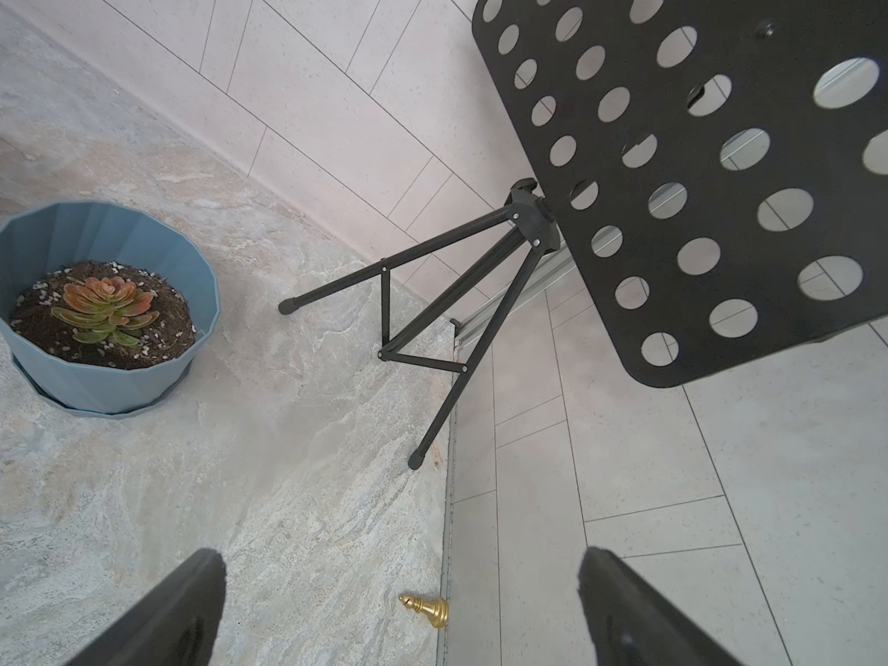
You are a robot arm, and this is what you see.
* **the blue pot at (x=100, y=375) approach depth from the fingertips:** 15 centimetres.
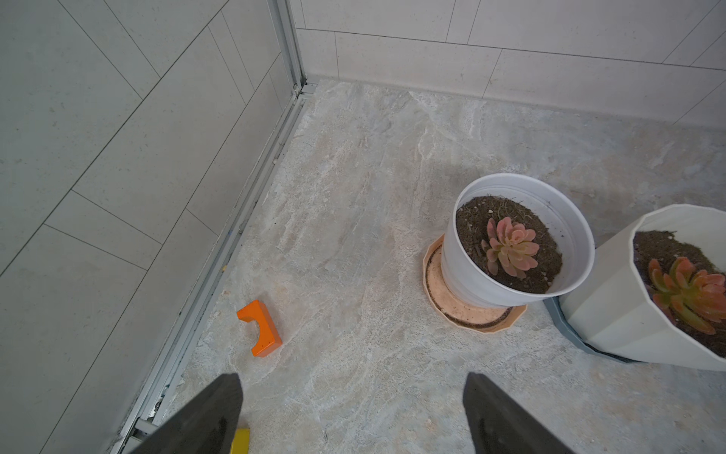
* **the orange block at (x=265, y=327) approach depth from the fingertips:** 17 centimetres.
